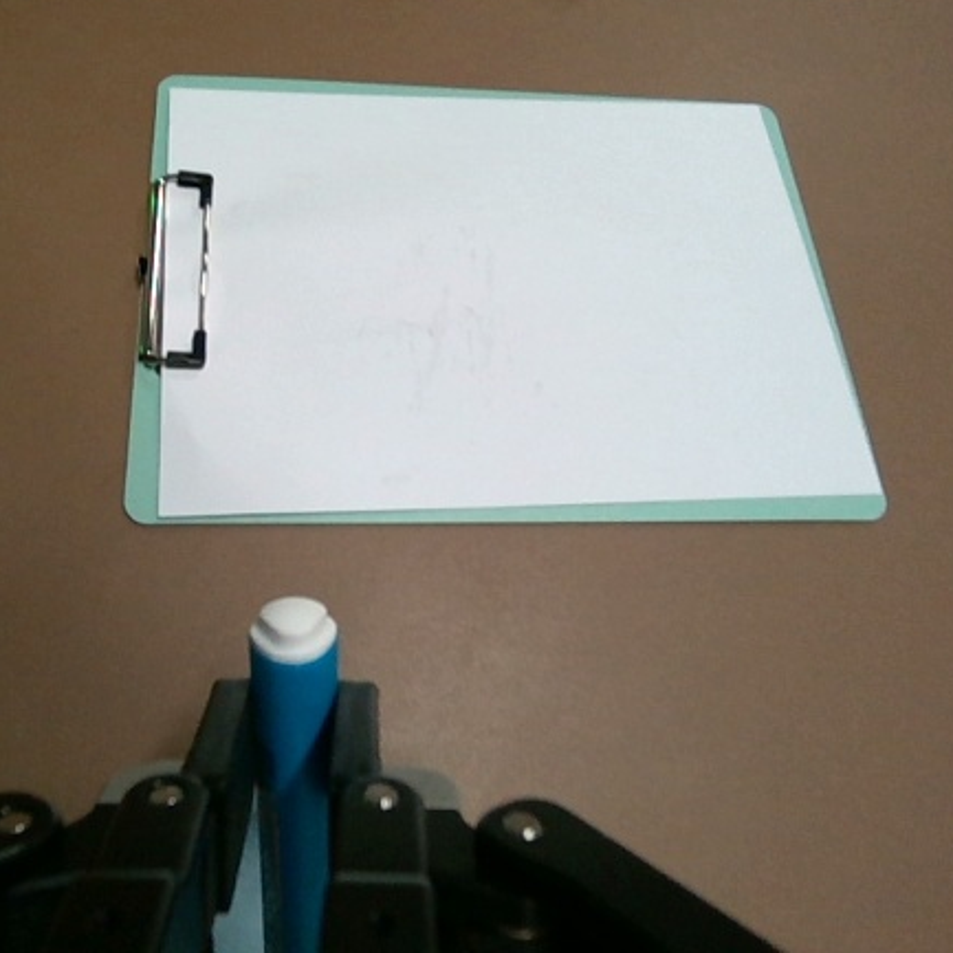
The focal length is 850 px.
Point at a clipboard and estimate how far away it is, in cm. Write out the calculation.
Location: (850, 496)
Endpoints: (141, 300), (828, 300)
Apparent span = 828 − 141 = 687 px
Real span ≈ 30.9 cm
Distance = focal length × real span / apparent span = 850 × 30.9 / 687 = 38.2 cm
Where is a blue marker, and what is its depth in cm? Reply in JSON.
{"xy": [293, 634], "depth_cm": 14.1}
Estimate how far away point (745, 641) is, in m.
0.325
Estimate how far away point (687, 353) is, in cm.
37.2
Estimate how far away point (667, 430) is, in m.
0.356
